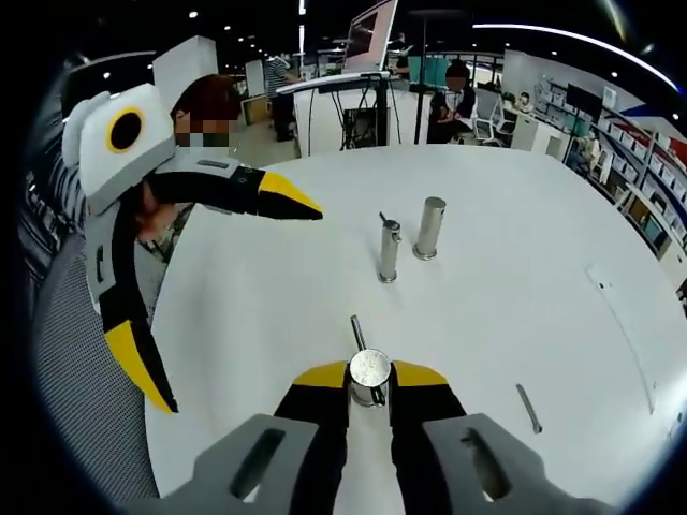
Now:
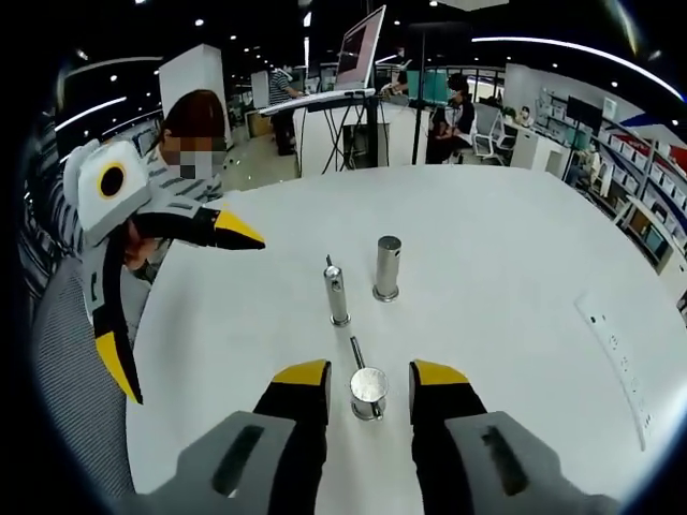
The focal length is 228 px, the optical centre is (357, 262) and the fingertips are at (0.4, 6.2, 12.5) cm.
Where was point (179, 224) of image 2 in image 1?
[211, 187]
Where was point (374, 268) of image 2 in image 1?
[416, 227]
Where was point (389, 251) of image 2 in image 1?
[436, 209]
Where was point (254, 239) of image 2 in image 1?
[308, 206]
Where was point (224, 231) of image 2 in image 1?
[271, 195]
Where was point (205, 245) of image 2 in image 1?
[242, 212]
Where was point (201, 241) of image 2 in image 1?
[237, 208]
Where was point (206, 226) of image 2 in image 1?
[247, 189]
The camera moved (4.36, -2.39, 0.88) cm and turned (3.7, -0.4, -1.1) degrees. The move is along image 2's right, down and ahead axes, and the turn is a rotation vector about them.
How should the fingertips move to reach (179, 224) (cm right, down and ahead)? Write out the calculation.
In image 1: (211, 187)
Lens distortion: too large to triangulate
Depth ≈ 14.8 cm
Right of the camera ≈ -15.1 cm
Down from the camera ≈ -3.2 cm
Offset = (right, down, depth) - fingertips = (-15.1, -3.2, 14.8) - (0.4, 6.2, 12.5) = (-15.5, -9.4, 2.3) cm
Would the fingertips close on that exact spot? no
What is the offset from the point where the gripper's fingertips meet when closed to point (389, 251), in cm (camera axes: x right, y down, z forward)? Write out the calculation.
In image 1: (436, 209)
Lens distortion: small
Corrected for the turn = (436, 209) rotated by (-3.7, 0.4, 1.1) degrees = (438, 226)
Disparity in x = 438 - 389 = 49 px
Pixels from centre = 438 - 357 = 81 px
Depth = (focal length * move right - pixels from centre * move ahead) / disparity = (228 * 4.36 - 81 * 0.88) / 49 = (994.08 - 71.28) / 49 = 922.8 / 49 = 18.8 cm
Right of the camera = (x - centre x) * depth / focal length = (389 - 357) * 18.8 / 228 = 2.6 cm
Down from the camera = (y - centre y) * depth / focal length = (251 - 262) * 18.8 / 228 = -0.9 cm
Offset = (right, down, depth) - fingertips = (2.6, -0.9, 18.8) - (0.4, 6.2, 12.5) = (2.2, -7.1, 6.3) cm
Would the fingertips close on that exact spot? no
